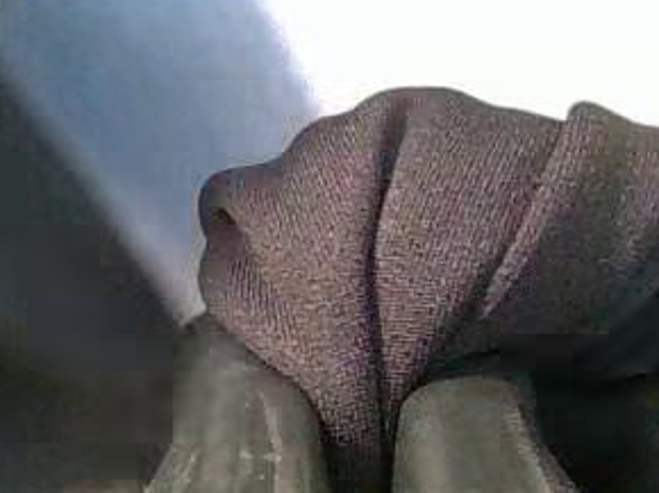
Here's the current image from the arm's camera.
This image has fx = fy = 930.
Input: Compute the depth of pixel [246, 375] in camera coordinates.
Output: 0.072 meters.
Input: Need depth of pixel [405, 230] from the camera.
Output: 0.075 meters.
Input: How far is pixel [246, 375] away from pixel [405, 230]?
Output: 0.017 meters.
